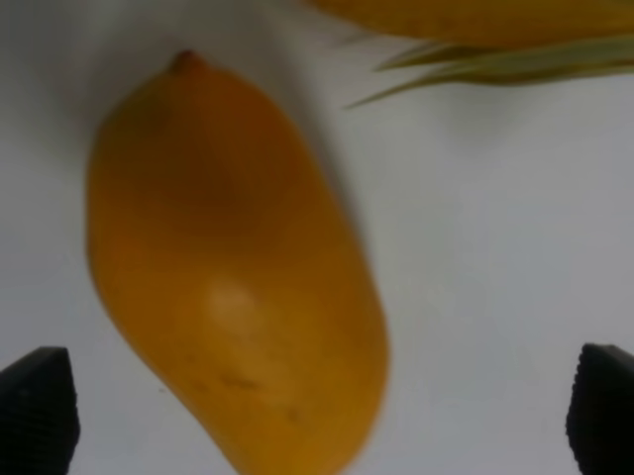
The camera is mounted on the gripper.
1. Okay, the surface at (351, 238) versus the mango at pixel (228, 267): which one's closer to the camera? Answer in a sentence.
Comparing the surface at (351, 238) with the mango at pixel (228, 267), the nearer to the camera is the mango at pixel (228, 267).
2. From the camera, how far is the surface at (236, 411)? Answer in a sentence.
The distance between the lens and the surface at (236, 411) is 5.5 in.
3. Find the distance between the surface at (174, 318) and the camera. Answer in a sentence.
Relative to the camera, the surface at (174, 318) sits at a depth of 5.1 in.
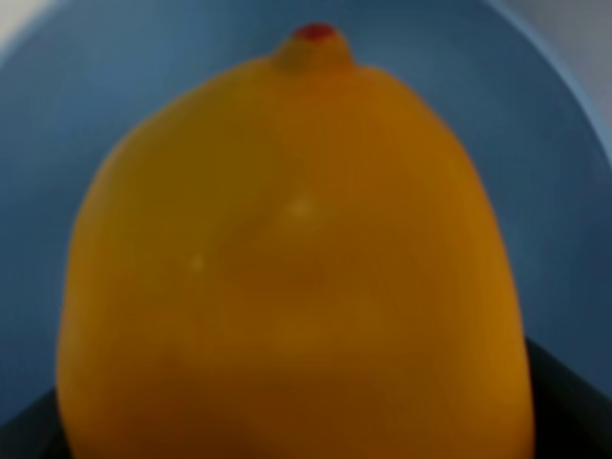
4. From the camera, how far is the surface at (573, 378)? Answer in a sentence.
The distance between the lens and the surface at (573, 378) is 3.9 in.
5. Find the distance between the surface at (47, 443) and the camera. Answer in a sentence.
Relative to the camera, the surface at (47, 443) sits at a depth of 3.1 in.
